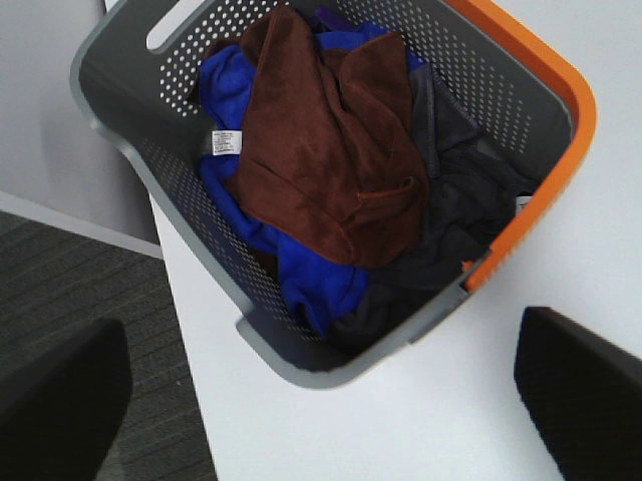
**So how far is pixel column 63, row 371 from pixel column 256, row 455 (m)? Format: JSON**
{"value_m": 0.450}

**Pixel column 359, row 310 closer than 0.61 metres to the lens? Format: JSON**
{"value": true}

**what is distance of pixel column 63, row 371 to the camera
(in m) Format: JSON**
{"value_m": 0.092}

